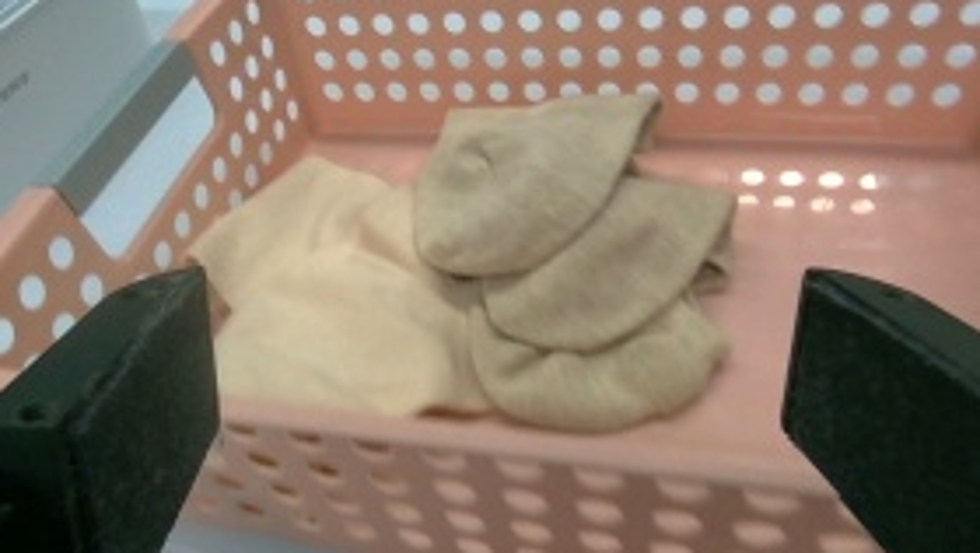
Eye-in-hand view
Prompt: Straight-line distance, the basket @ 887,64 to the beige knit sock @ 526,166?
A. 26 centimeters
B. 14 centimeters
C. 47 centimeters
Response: B. 14 centimeters

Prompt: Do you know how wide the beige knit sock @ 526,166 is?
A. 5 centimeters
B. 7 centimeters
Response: B. 7 centimeters

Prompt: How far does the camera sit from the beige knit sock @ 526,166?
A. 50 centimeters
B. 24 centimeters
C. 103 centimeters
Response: B. 24 centimeters

